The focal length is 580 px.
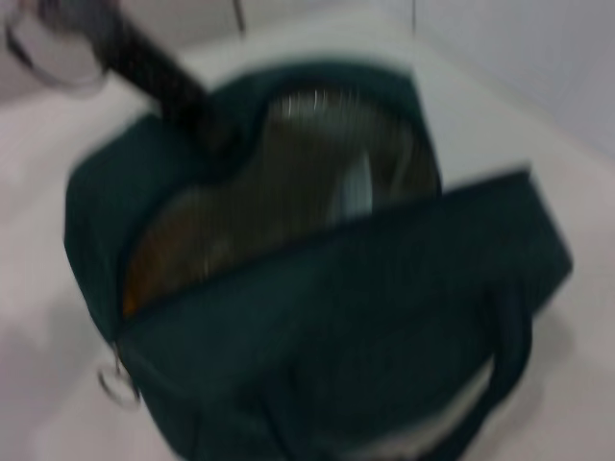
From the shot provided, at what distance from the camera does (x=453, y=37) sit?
64.4cm

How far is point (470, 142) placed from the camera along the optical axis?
1.822 feet

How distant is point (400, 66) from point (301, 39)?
0.154m

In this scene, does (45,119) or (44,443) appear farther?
(45,119)

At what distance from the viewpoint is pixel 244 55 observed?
74.6 cm

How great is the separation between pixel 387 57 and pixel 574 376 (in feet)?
1.435

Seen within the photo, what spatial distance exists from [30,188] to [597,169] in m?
0.539

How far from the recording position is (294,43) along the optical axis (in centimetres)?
75.1

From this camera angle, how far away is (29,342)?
45.9 centimetres

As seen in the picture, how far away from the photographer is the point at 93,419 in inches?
16.03

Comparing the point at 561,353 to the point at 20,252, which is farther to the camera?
the point at 20,252

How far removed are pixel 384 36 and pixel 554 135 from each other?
0.276 metres

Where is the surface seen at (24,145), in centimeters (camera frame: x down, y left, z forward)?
(-9.6, 31.9, 64.9)

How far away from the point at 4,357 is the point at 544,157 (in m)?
0.478

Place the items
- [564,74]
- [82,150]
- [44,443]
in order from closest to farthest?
[44,443] → [564,74] → [82,150]

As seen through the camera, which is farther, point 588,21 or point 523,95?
point 523,95

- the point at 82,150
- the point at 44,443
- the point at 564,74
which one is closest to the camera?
the point at 44,443

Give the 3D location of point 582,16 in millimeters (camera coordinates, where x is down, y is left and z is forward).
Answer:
(-172, -214, 468)

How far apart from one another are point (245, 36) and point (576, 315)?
56.0cm

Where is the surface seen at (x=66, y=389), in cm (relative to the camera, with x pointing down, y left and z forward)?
(11.4, 17.9, 42.6)

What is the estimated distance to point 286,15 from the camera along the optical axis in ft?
3.691

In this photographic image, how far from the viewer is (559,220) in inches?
18.70

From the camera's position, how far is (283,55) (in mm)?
736
